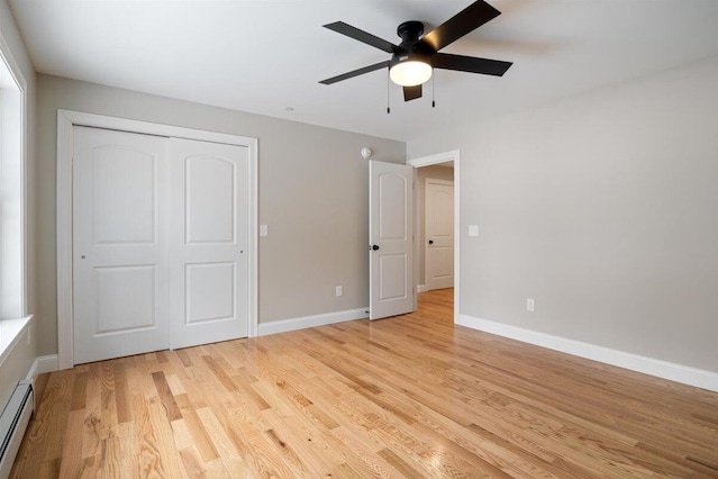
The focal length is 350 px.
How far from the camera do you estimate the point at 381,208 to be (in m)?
4.59

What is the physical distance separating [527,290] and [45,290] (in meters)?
4.39

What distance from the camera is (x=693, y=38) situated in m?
2.29

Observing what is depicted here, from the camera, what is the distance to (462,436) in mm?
1947

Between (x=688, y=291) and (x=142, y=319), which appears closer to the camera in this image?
(x=688, y=291)

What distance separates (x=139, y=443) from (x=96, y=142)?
8.24 feet

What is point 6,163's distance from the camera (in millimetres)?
2264

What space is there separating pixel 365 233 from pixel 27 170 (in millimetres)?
3331

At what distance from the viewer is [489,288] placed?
403 centimetres

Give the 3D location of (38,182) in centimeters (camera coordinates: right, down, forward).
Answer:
(-256, -45, 279)

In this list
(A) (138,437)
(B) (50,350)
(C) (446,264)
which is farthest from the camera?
(C) (446,264)

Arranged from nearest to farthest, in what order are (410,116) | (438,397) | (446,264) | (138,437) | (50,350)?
1. (138,437)
2. (438,397)
3. (50,350)
4. (410,116)
5. (446,264)

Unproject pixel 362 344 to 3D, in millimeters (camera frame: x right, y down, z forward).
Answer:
(35, 1063, 3551)

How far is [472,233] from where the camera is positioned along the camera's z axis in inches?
165

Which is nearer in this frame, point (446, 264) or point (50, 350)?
point (50, 350)

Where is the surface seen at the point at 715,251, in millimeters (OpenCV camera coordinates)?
(2577, 84, 2537)

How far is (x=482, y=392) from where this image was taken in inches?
97.6

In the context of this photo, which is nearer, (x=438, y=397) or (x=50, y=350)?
(x=438, y=397)

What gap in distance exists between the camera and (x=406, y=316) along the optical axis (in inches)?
187

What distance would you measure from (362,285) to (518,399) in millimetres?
2553

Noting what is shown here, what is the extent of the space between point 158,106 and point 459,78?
273 centimetres

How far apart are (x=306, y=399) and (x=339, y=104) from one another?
2.70 meters

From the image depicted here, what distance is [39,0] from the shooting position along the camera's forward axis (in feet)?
6.32
